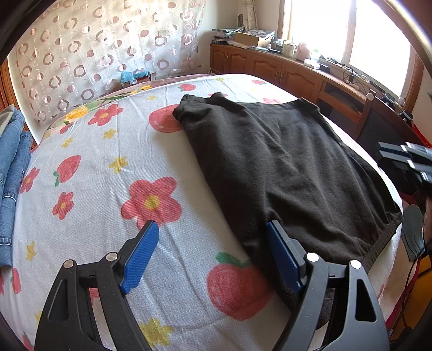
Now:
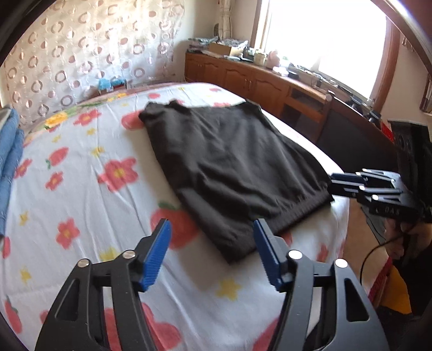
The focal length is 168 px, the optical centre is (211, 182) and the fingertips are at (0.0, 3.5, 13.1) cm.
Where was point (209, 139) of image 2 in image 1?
[277, 154]
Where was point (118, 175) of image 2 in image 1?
[151, 207]
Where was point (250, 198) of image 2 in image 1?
[334, 246]
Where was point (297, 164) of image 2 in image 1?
[366, 187]
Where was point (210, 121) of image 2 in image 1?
[269, 125]
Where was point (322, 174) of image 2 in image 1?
[389, 201]
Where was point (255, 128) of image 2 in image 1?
[320, 137]
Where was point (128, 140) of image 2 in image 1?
[160, 149]
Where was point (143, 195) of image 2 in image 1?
[194, 243]
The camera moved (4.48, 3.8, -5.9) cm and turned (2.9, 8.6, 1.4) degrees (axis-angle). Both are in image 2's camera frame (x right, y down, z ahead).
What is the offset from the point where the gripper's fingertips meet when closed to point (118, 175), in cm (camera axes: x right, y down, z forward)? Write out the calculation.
In image 1: (151, 207)
Lens distortion: large, but it mostly cancels out here
With the camera's turn undone = (151, 207) rotated by (-2.9, -8.6, -1.4) degrees = (121, 220)
Shift in y = 220 − 175 = 45 px
Pixels from centre = 220 − 182 = 38 px
Depth = (focal length × move down − pixels from centre × move ahead) ÷ shift = (168 × 3.8 − 38 × (-5.9)) ÷ 45 = (638.4 − (-224.2)) ÷ 45 = 862.6 ÷ 45 = 19.2 cm
Right of the camera ≈ -12.1 cm
Down from the camera ≈ -0.9 cm
From the fingertips = (right, down, depth) − fingertips = (-12.1, -0.9, 19.2) − (0.0, 3.5, 13.1) = (-12.1, -4.4, 6.1) cm
Would closing now pinch that exact spot? no
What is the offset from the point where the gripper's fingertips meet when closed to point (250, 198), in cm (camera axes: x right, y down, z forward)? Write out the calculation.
In image 1: (334, 246)
Lens distortion: too large to triangulate
Depth by eye ≈ 17.7 cm
Right of the camera = (x − centre x) × depth ÷ focal length = (250 − 211) × 17.7 ÷ 168 = 4.1 cm
Down from the camera = (y − centre y) × depth ÷ focal length = (198 − 182) × 17.7 ÷ 168 = 1.7 cm
From the fingertips = (right, down, depth) − fingertips = (4.1, 1.7, 17.7) − (0.0, 3.5, 13.1) = (4.1, -1.8, 4.6) cm
Would closing now pinch that exact spot? no
